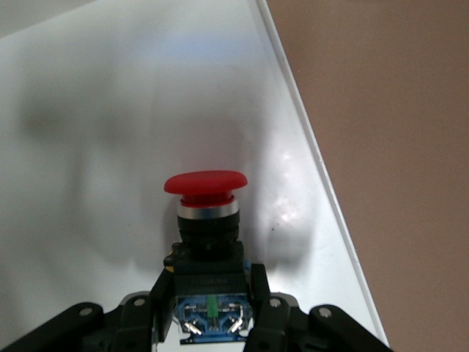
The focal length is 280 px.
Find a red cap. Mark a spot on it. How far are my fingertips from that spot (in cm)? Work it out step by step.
Where the fingertips would meet: at (217, 280), depth ≈ 16.4 cm
Red cap: at (202, 188), depth ≈ 13.5 cm
Ahead = object depth - fingertip depth = 13.5 - 16.4 = -2.9 cm
Right of the fingertips ≈ -0.5 cm
Down from the fingertips ≈ -5.4 cm
Distance = √(ahead² + right² + down²) = √((-2.9)² + (-0.5)² + (-5.4)²) = 6.1 cm
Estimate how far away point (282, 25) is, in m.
0.164
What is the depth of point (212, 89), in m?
0.158
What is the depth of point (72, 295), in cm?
17.3
